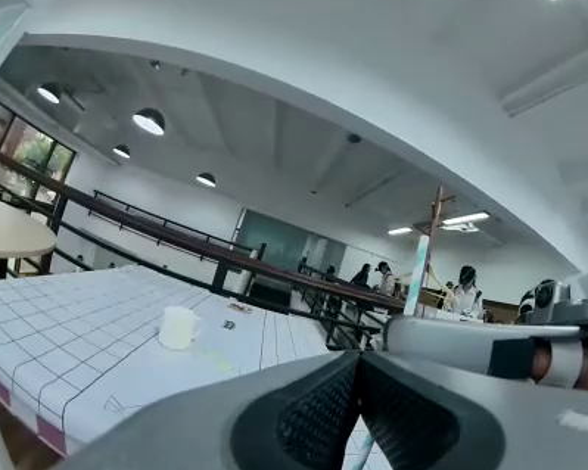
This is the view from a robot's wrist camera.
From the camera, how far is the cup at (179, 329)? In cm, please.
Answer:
Approx. 52.5 cm
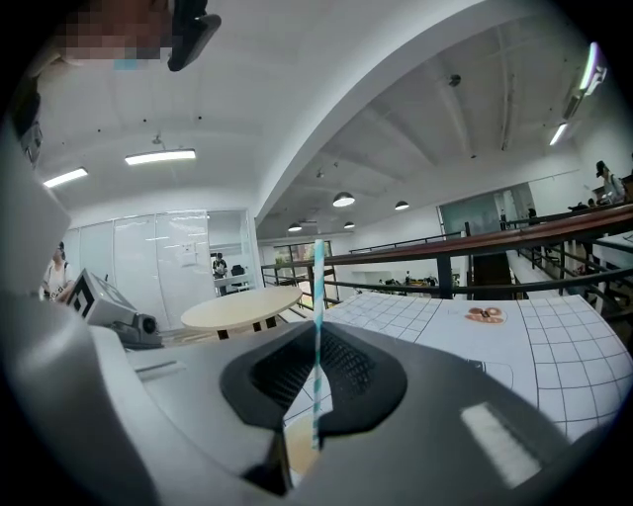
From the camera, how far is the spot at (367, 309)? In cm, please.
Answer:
Approx. 59.7 cm
